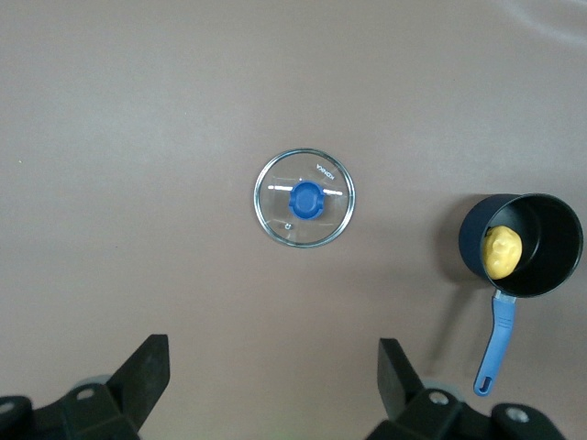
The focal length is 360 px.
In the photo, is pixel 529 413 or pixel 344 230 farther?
pixel 344 230

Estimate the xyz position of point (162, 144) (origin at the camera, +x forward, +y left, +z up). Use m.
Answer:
(0.595, 0.224, 0.134)

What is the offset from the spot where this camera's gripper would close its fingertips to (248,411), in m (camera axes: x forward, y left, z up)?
(0.508, 0.082, -0.294)

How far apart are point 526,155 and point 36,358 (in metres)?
0.952

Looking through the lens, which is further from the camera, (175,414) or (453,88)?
(175,414)

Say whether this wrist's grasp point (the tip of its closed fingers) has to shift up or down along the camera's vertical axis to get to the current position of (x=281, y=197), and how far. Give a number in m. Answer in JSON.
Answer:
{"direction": "up", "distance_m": 0.108}

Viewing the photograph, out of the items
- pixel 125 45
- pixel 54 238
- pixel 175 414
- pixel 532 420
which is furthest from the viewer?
pixel 175 414

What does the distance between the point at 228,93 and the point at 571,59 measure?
0.589m

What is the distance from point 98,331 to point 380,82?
0.661 meters

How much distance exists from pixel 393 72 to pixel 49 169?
1.966 feet

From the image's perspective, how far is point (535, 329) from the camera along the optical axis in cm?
67.4

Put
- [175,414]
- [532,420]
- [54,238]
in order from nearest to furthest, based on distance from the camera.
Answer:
[532,420]
[54,238]
[175,414]

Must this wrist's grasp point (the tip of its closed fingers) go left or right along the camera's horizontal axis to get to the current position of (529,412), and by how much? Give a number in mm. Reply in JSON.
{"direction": "right", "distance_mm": 74}

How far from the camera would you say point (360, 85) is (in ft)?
1.956

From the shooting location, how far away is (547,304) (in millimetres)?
668

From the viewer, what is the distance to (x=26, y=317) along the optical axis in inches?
24.65

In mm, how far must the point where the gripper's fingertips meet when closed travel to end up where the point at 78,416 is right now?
86

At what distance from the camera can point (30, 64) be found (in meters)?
0.568

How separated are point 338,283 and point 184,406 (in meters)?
0.372

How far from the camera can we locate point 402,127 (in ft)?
2.000

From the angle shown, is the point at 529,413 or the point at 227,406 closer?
the point at 529,413

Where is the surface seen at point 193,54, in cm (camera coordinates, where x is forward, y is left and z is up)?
(57.7, 16.7, 27.7)

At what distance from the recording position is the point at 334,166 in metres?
0.613

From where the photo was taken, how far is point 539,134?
2.041 feet

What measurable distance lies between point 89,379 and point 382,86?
2.426 feet

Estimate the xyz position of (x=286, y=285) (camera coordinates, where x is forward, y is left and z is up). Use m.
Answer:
(0.640, 0.018, -0.111)

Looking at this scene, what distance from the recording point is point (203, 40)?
1.884 feet
